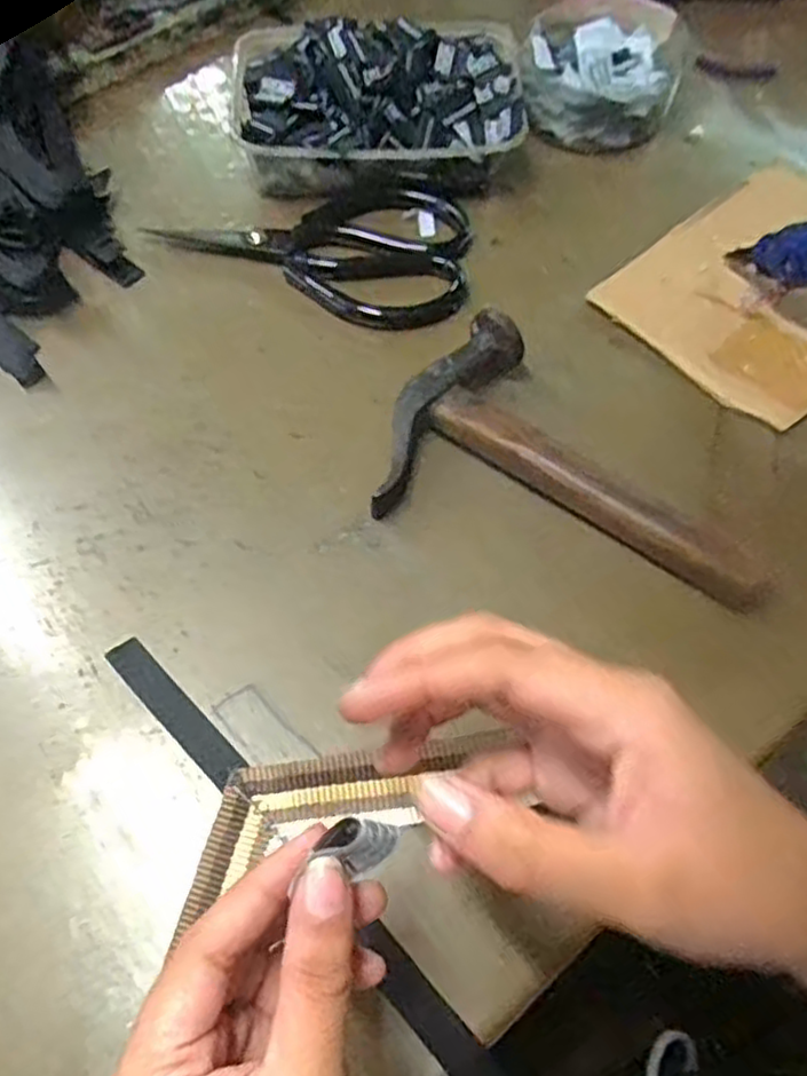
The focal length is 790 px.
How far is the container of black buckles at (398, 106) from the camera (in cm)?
48.0
